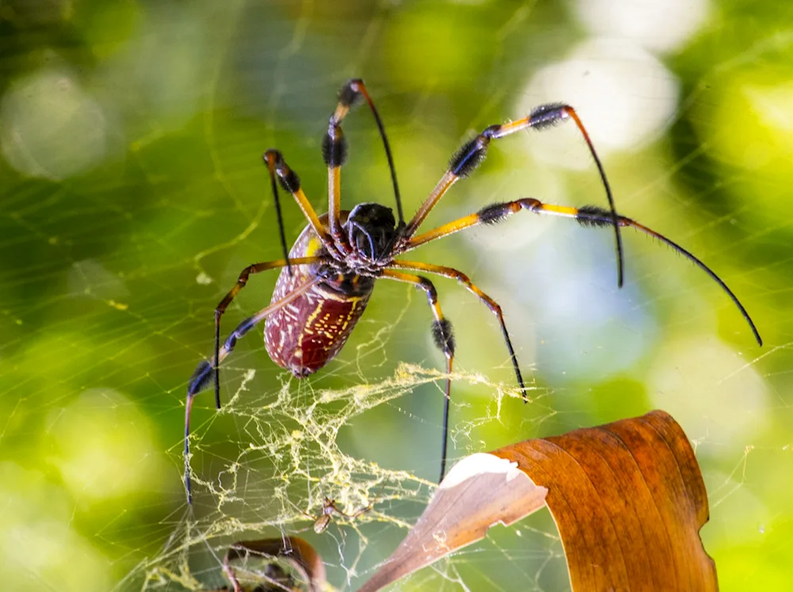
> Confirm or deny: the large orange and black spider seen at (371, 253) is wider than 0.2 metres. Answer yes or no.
No.
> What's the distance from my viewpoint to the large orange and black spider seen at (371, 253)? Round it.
The depth is 0.11 metres.
